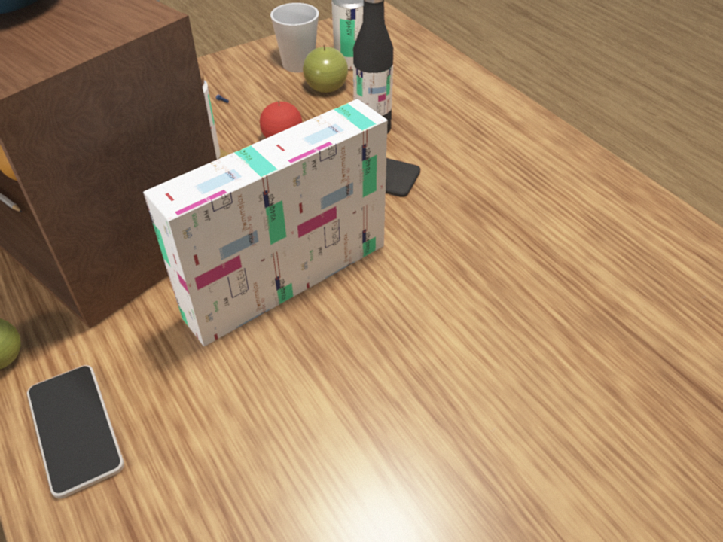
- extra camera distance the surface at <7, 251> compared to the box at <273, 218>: 6 inches.
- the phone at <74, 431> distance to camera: 28 inches.
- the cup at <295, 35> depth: 46 inches.
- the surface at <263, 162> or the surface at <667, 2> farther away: The surface at <667, 2>.
